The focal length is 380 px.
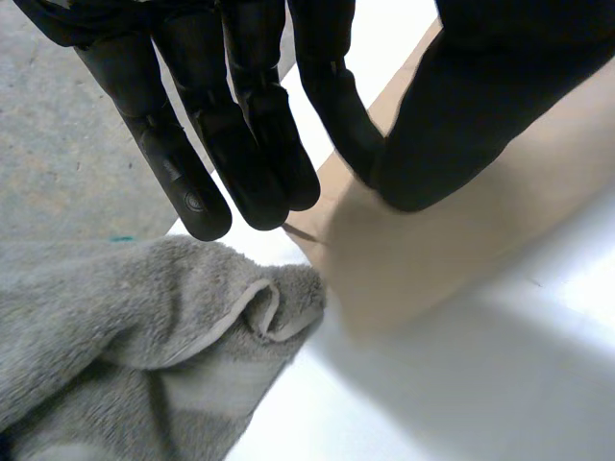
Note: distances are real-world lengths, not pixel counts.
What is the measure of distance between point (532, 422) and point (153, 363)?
0.605ft

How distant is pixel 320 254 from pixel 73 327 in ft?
0.517

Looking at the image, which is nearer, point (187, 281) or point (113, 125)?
point (187, 281)

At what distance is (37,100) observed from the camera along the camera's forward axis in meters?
0.474

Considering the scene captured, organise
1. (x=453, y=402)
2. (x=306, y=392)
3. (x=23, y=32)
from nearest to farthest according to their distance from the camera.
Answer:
(x=453, y=402) → (x=306, y=392) → (x=23, y=32)

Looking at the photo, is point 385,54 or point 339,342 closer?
point 339,342

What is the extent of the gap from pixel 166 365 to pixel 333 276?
0.377 ft

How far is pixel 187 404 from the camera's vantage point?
228mm

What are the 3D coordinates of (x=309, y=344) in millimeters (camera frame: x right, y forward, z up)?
(1, 235, -69)

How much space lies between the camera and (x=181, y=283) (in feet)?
0.759

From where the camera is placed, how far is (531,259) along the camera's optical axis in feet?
0.563

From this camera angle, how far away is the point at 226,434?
9.22 inches

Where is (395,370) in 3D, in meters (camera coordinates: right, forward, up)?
(0.044, 0.189, -0.069)

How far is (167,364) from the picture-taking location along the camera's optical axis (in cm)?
21.2

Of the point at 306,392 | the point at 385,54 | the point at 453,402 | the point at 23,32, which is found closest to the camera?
the point at 453,402

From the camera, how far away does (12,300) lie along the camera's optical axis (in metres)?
0.193

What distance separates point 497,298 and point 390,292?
5.8 cm

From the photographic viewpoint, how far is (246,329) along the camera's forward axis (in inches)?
9.10

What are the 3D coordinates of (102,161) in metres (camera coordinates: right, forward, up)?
(-0.288, 0.524, 0.101)

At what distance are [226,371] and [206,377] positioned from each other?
0.045 ft

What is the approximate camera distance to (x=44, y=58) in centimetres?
46.8

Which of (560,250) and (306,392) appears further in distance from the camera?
(306,392)

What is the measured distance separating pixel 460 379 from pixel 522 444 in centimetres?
3.2
